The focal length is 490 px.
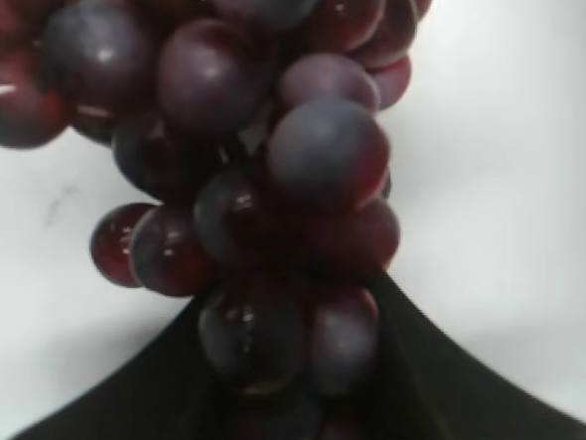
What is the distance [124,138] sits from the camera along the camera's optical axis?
0.091 metres

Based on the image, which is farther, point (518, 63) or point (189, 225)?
point (518, 63)

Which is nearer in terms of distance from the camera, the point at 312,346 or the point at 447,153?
the point at 312,346

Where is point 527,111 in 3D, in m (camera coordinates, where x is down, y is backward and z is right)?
(-0.027, -0.120, 0.059)

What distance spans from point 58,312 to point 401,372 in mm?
121

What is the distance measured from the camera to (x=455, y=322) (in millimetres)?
137

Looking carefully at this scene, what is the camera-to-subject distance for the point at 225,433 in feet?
0.301

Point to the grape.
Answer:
(283, 175)

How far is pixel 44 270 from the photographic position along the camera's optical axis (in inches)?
6.00

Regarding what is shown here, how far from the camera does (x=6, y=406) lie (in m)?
0.166

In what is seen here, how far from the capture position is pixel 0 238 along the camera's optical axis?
0.499 feet

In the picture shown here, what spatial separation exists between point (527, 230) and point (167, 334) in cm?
9.4

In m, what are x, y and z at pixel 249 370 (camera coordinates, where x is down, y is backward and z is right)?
(0.025, -0.081, -0.007)

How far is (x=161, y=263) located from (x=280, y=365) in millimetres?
29

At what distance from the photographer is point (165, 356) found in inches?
3.13

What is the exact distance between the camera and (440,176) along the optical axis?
127 millimetres

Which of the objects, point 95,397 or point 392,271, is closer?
point 95,397
